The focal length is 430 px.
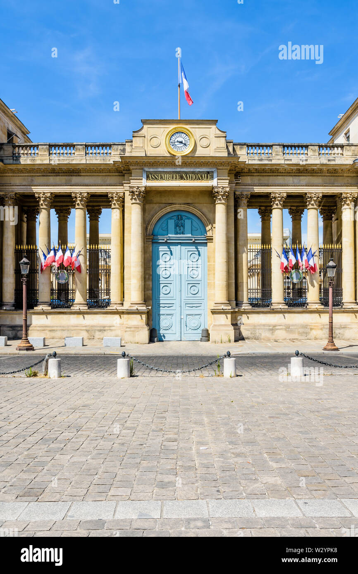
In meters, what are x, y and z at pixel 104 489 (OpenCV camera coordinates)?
(-0.86, 2.34, 4.96)

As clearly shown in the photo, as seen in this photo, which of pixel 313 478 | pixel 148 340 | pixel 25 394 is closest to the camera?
pixel 313 478

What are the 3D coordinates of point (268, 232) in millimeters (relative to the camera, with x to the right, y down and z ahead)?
(6117, -3715, 29344)

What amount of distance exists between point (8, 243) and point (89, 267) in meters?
4.83

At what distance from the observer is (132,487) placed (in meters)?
5.02

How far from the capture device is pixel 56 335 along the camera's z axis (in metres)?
23.8

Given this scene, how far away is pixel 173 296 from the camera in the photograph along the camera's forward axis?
24.4 m

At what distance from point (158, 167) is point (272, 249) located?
26.3 feet

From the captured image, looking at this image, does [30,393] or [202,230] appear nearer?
[30,393]

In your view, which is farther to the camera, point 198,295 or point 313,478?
point 198,295

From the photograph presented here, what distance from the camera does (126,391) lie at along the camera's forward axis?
423 inches

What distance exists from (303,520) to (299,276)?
21332 millimetres

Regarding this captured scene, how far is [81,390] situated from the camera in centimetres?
1077

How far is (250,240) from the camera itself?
5138 cm

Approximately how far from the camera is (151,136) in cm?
2352

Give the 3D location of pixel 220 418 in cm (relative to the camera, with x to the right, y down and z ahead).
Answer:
(80, 250, 814)

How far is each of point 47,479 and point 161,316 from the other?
62.7ft

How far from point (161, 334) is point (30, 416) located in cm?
1608

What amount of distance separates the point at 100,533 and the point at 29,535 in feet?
2.16

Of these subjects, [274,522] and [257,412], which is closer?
[274,522]

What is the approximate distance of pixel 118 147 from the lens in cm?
2472

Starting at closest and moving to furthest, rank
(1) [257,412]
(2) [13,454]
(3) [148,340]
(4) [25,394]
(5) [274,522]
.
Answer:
(5) [274,522] < (2) [13,454] < (1) [257,412] < (4) [25,394] < (3) [148,340]

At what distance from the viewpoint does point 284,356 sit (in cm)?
1783
